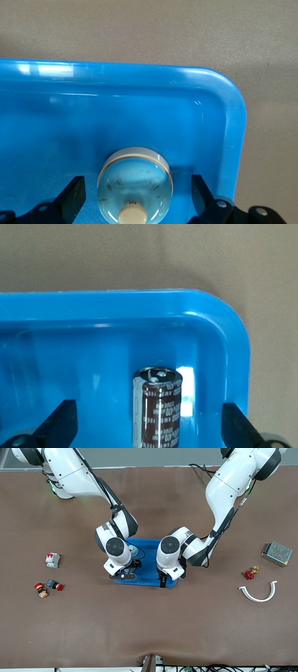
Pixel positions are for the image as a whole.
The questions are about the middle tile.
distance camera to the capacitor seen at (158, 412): 13.6 cm.
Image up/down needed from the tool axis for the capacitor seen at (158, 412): Up.
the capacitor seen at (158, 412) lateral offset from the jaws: 0.6 cm right.
